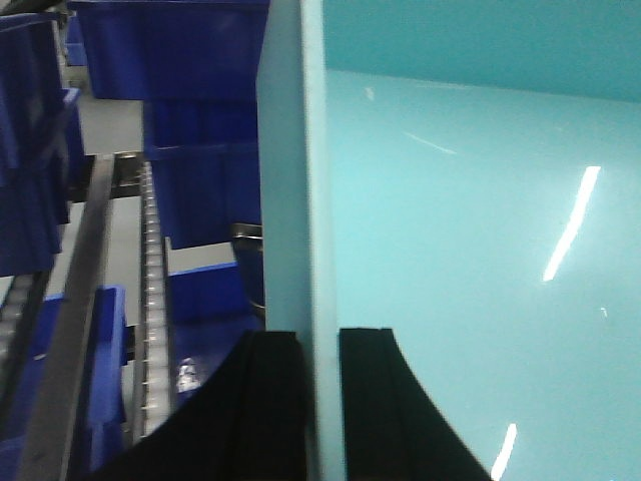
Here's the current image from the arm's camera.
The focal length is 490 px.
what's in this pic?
A close-up of a pale teal, smooth-walled object with a rounded edge, with dark blue boxy shapes and metal rails behind it on the left.
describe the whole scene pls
A pale teal surface with bright light reflections fills the right side, and its rounded edge runs down the middle of the view. Dark gripper-like parts poke up from the bottom center. On the left there are dark blue bin-like shapes and metal rails that look like roller tracks.
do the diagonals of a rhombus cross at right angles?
Yes, a rhombus's diagonals are always perpendicular.
Pixel <263, 359> and the roller track @ <153, 302>: distance (millimeters)? Roughly is fine.
The estimated distance from the roller track @ <153, 302> to pixel <263, 359> is 583 millimeters.
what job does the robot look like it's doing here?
It looks like it's handling or reaching into a teal container, though the exact step isn't clear.
From where this photo was taken, how far away is pixel <240, 184> (millimeters)? Roughly is fine.
The camera sees pixel <240, 184> at a depth of 793 millimeters.
